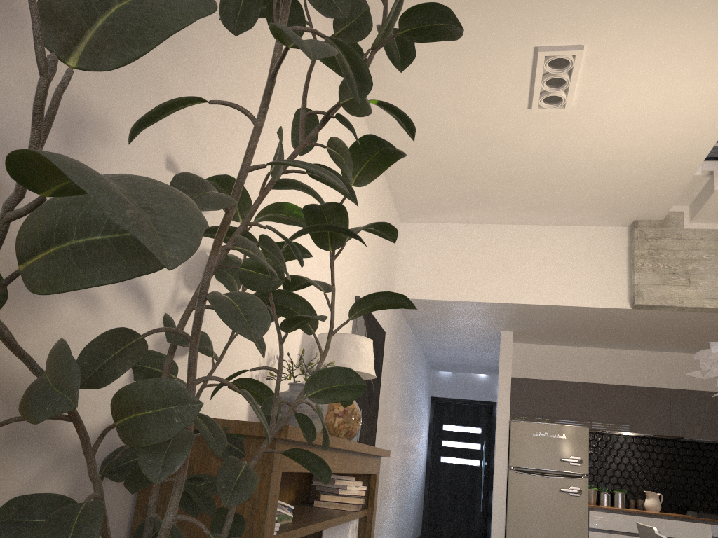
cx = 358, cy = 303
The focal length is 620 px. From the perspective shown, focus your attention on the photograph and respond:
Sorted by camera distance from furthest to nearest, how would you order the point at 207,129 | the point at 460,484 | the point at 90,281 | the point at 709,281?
the point at 460,484, the point at 709,281, the point at 207,129, the point at 90,281

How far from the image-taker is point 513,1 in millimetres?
3319

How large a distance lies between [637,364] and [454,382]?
360cm

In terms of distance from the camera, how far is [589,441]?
7305 millimetres

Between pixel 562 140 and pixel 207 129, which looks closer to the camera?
pixel 207 129

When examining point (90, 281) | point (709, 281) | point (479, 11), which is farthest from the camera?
point (709, 281)

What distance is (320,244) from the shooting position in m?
1.74

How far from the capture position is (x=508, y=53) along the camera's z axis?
12.2 feet

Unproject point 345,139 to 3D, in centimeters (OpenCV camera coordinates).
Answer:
(-9, -107, 407)

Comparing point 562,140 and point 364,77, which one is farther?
point 562,140

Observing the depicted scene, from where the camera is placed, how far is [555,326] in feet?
22.1

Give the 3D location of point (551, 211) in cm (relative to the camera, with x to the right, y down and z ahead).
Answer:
(181, -86, 585)

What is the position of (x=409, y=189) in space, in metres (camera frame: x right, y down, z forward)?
(0.47, -1.04, 5.70)

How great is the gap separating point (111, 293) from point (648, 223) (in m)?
5.37

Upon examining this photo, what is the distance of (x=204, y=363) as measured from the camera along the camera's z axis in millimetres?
2239

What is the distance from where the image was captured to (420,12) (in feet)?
4.73

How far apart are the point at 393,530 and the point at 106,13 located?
706cm

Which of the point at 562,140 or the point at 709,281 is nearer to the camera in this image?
the point at 562,140

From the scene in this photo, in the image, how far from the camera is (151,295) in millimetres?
1877

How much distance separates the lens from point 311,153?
3.37 metres

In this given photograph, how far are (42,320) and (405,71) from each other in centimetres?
316

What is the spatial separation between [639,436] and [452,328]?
2.50 m

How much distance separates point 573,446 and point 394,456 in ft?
6.32
